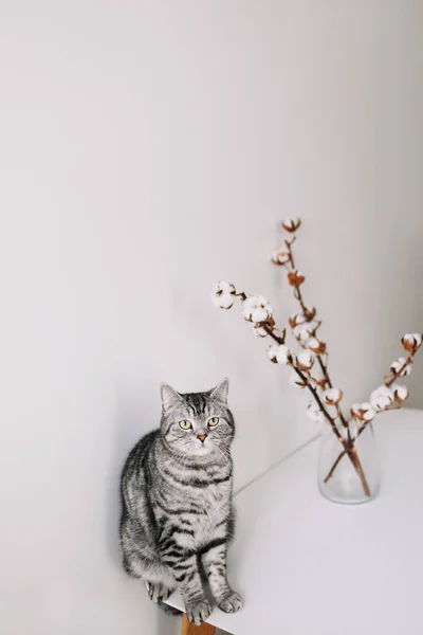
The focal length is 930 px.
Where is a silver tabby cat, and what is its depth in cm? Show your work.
Pixel: (182, 503)
Endpoints: (188, 395), (188, 617)
Apparent size = 617 - 395 = 222 px
Real size: about 34.5 cm
Depth = focal length * real size / apparent size = 930 * 34.5 / 222 = 144.5 cm
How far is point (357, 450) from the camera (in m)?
1.74
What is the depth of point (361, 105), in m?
2.23
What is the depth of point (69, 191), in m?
1.38
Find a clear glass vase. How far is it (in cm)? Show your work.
Pixel: (349, 468)
Endpoints: (349, 504), (366, 425)
Apparent size = sqrt((366 - 349)^2 + (504 - 425)^2) = 81 px
Real size: about 14.9 cm
Depth = focal length * real size / apparent size = 930 * 14.9 / 81 = 171.1 cm
